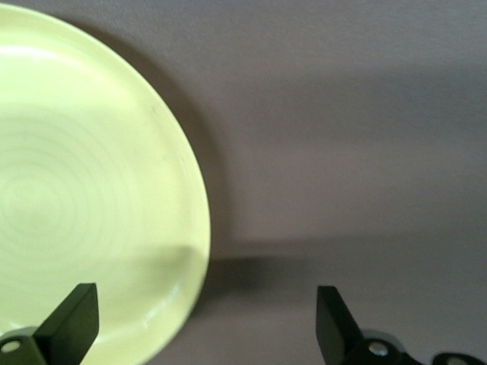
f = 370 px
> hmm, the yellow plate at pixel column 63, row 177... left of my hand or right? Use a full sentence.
Relative to the gripper, the yellow plate at pixel column 63, row 177 is on the left.
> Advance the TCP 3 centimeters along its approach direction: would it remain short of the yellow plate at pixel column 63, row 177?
No.
